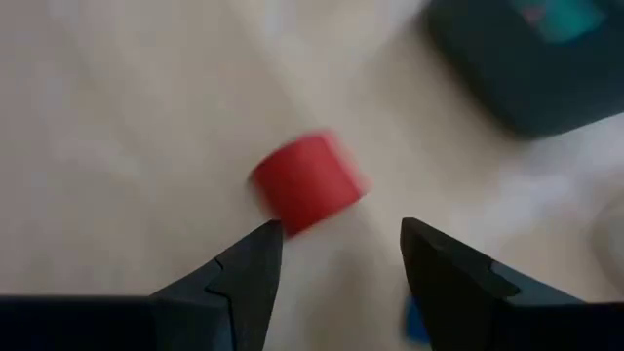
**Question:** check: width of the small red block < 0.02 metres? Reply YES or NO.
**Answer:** NO

